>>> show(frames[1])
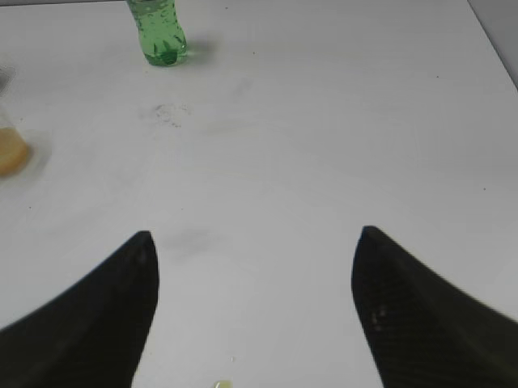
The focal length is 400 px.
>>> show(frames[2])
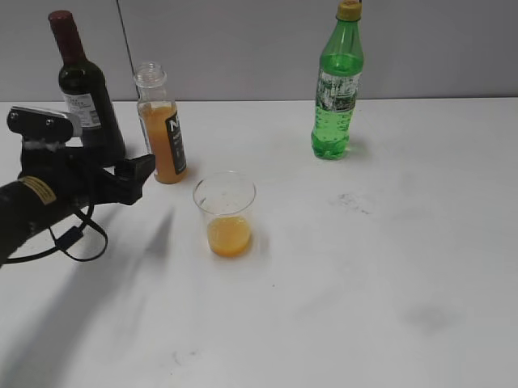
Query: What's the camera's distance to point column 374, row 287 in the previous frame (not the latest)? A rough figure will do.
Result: The depth is 106 millimeters.
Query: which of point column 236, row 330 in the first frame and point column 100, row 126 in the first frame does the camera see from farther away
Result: It would be point column 100, row 126 in the first frame.
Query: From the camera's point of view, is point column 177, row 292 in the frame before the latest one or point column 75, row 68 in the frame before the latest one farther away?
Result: The farther one is point column 75, row 68 in the frame before the latest one.
